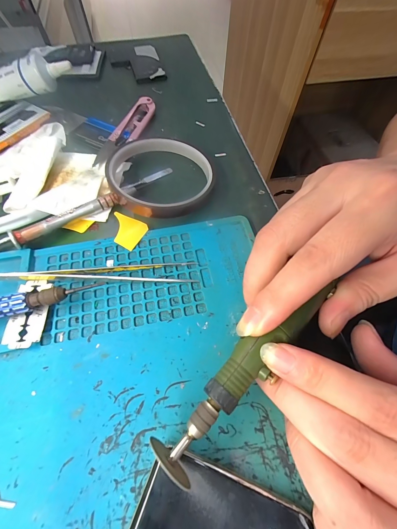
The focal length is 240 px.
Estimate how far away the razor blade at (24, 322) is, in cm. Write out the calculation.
Edges: (39, 280), (17, 349)
Real size ≈ 4.5 cm
Size in the image = √((39 - 17)² + (349 - 280)²) = 72 px
Distance from the camera = focal length × real size / size in the image = 240 × 4.5 / 72 = 15.0 cm
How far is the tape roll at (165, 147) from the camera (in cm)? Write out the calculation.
Edges: (105, 176), (214, 176)
Real size ≈ 8.9 cm
Size in the image = 214 - 105 = 109 px
Distance from the camera = focal length × real size / size in the image = 240 × 8.9 / 109 = 19.6 cm
